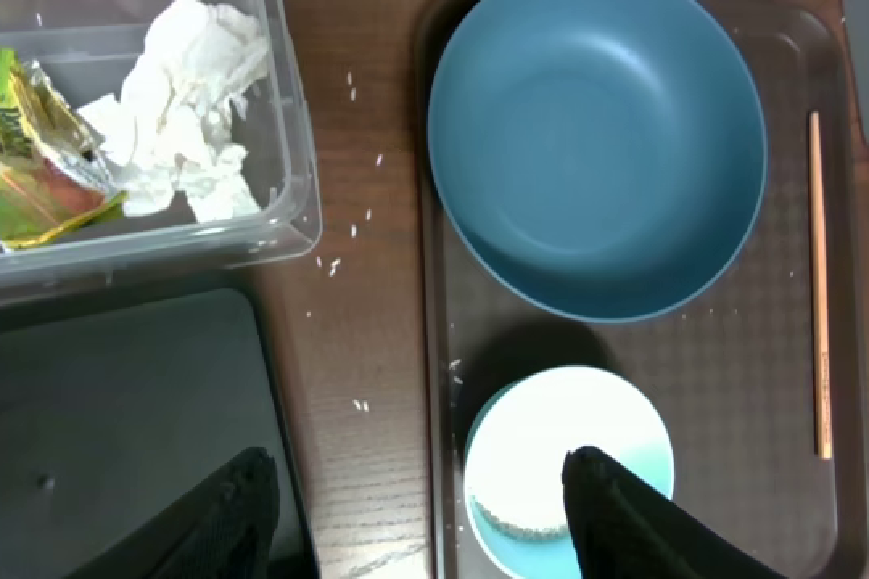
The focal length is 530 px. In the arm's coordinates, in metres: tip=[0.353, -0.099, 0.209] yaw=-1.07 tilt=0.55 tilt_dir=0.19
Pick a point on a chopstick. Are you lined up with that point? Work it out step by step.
Chopstick: at (819, 251)
Going straight down, the gripper lands at: (347, 369)
Gap right in the picture ≈ 0.324 m
Gap up in the picture ≈ 0.080 m
Picture right, in the arm's axes = (cos(yaw), sin(yaw)) = (cos(-1.07), sin(-1.07)) = (0.480, -0.877)
Picture up, in the arm's axes = (-sin(yaw), cos(yaw)) = (0.877, 0.480)
Move = gap right × picture right + gap up × picture up = 0.324 × (0.480, -0.877) + 0.080 × (0.877, 0.480) = (0.226, -0.246) m
Goal = tip + move = (0.353, -0.099) + (0.226, -0.246) = (0.579, -0.345) m
Distance to move = √(0.226² + (-0.246)²) = 0.334 m
Lined up (within 0.02 m)? 0.334 ≥ 0.02, so no
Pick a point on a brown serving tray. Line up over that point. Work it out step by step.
Brown serving tray: at (715, 359)
Going straight down, the gripper lands at: (347, 369)
Gap right in the picture ≈ 0.243 m
Gap up in the picture ≈ 0.005 m
Picture right, in the arm's axes = (cos(yaw), sin(yaw)) = (cos(-1.07), sin(-1.07)) = (0.480, -0.877)
Picture up, in the arm's axes = (-sin(yaw), cos(yaw)) = (0.877, 0.480)
Move = gap right × picture right + gap up × picture up = 0.243 × (0.480, -0.877) + 0.005 × (0.877, 0.480) = (0.121, -0.211) m
Goal = tip + move = (0.353, -0.099) + (0.121, -0.211) = (0.474, -0.310) m
Distance to move = √(0.121² + (-0.211)²) = 0.243 m
Lined up before the move (within 0.02 m)? 0.243 ≥ 0.02, so no
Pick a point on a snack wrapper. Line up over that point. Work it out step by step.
Snack wrapper: at (24, 145)
Going straight down, the gripper lands at: (347, 369)
Gap right in the picture ≈ -0.158 m
Gap up in the picture ≈ 0.111 m
Picture right, in the arm's axes = (cos(yaw), sin(yaw)) = (cos(-1.07), sin(-1.07)) = (0.480, -0.877)
Picture up, in the arm's axes = (-sin(yaw), cos(yaw)) = (0.877, 0.480)
Move = gap right × picture right + gap up × picture up = -0.158 × (0.480, -0.877) + 0.111 × (0.877, 0.480) = (0.022, 0.192) m
Goal = tip + move = (0.353, -0.099) + (0.022, 0.192) = (0.375, 0.093) m
Distance to move = √(0.022² + 0.192²) = 0.193 m
Lined up before the move (within 0.02 m)? 0.193 ≥ 0.02, so no
